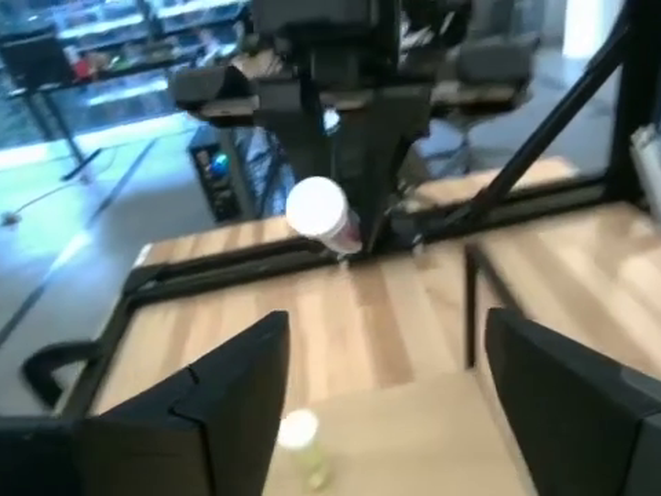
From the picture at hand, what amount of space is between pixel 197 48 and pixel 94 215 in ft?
6.113

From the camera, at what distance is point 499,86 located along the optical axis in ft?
0.628

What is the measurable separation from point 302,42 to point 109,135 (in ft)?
16.121

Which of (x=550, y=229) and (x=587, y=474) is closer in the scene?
(x=587, y=474)

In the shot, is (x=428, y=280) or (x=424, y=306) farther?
(x=428, y=280)

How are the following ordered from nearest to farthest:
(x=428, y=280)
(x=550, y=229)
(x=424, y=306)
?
(x=424, y=306)
(x=428, y=280)
(x=550, y=229)

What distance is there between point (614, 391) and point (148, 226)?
3.089 m

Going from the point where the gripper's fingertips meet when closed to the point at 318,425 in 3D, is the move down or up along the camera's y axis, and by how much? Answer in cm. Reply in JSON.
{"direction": "down", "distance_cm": 12.8}

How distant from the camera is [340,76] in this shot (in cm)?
20.6

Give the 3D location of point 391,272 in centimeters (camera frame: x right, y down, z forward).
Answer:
(8.4, 3.3, 60.5)

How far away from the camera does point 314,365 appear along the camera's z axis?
49.0cm

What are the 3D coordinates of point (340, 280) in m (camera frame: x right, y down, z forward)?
(0.015, 0.044, 0.614)

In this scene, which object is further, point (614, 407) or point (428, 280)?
point (428, 280)

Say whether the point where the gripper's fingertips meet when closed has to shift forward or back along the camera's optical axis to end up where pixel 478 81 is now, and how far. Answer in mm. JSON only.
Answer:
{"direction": "forward", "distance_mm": 81}

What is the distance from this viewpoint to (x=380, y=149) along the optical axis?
21.2 centimetres

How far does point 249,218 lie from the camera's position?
2296 millimetres

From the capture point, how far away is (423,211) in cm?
68.3

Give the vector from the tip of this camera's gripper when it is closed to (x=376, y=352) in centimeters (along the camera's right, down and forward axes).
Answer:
(3.7, 9.4, 38.0)

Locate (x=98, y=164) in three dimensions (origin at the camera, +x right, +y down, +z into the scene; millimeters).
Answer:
(-2185, -786, 4273)

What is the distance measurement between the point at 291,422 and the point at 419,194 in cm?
51.4

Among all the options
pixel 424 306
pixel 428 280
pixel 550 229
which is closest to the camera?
pixel 424 306

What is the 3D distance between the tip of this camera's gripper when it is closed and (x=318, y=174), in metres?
0.127

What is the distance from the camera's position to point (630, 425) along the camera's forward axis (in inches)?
2.23

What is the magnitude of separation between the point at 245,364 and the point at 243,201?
7.316 ft

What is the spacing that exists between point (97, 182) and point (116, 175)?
16.3 centimetres

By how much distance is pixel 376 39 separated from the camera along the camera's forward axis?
197 mm

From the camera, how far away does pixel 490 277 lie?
0.921 ft
